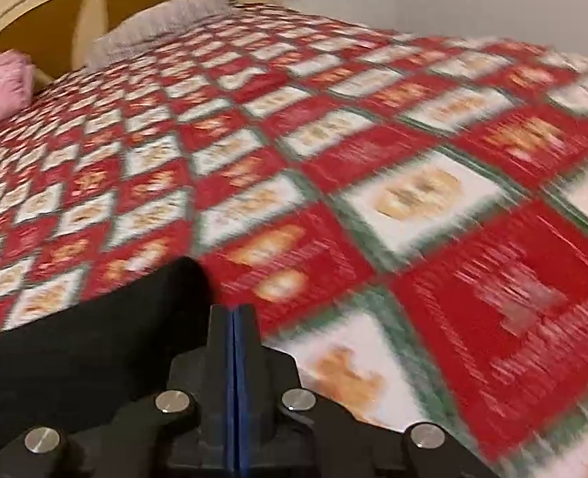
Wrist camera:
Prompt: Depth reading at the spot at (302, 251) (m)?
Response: 0.229

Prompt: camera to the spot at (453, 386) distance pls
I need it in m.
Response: 0.141

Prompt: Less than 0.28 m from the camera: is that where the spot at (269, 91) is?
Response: nope

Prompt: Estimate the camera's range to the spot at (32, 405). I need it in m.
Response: 0.135

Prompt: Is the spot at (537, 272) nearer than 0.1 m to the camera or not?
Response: nope

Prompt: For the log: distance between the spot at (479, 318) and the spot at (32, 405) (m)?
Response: 0.184

